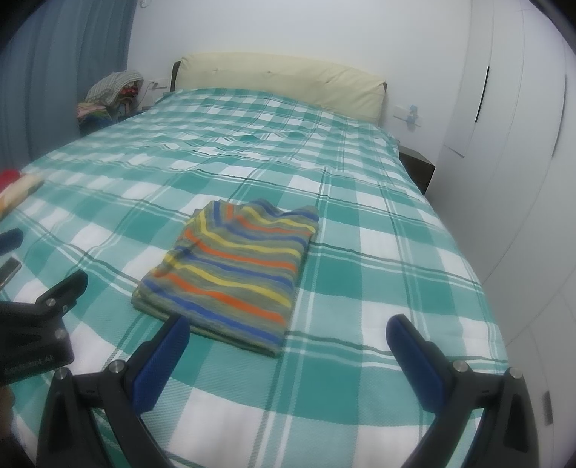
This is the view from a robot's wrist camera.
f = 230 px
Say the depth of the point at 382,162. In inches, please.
Approximately 36.4in
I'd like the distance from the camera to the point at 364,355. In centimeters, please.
Approximately 23.1cm
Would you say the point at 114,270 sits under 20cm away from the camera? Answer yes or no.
No
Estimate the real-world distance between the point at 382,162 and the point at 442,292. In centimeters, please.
Approximately 74.7cm
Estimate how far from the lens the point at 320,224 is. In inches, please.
Approximately 17.0in
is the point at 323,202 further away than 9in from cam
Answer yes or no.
Yes
